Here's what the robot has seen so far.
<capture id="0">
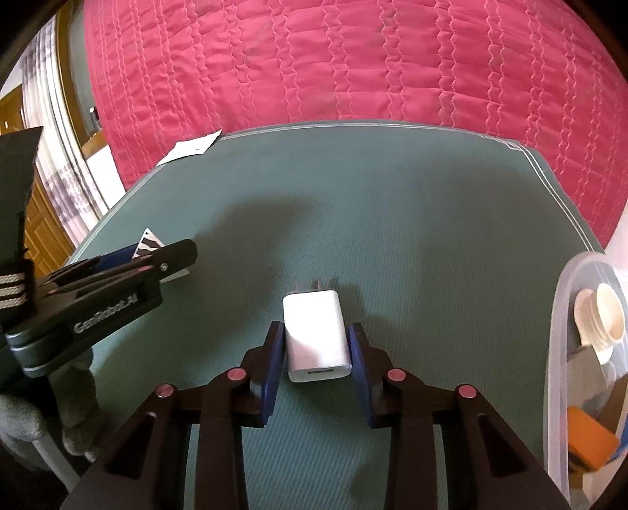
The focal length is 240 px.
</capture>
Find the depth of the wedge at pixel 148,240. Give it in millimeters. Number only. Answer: 156
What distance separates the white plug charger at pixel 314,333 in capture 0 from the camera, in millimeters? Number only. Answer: 113
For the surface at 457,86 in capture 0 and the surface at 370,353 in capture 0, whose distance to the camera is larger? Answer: surface at 457,86 in capture 0
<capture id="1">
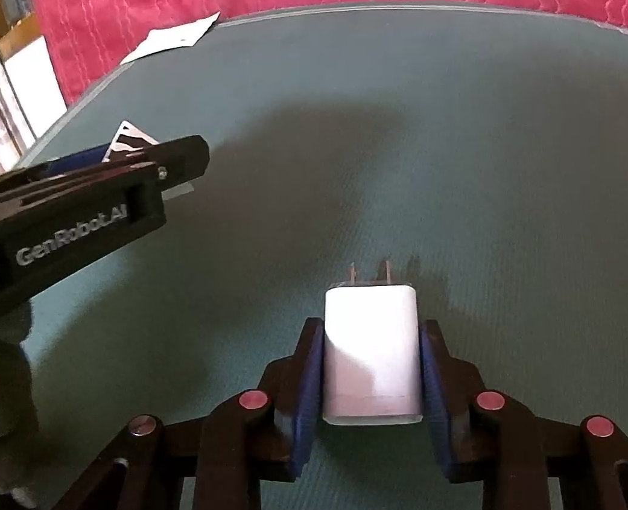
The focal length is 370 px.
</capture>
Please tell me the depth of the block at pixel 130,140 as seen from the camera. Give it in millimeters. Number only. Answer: 161
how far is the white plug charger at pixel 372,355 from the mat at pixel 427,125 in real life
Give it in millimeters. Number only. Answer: 153
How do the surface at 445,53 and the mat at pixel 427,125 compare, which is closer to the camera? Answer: mat at pixel 427,125
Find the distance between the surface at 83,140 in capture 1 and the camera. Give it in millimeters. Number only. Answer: 316
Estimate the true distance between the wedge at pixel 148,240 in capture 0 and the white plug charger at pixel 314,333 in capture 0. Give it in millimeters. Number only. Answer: 146
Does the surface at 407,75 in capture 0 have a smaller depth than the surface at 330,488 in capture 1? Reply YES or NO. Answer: NO
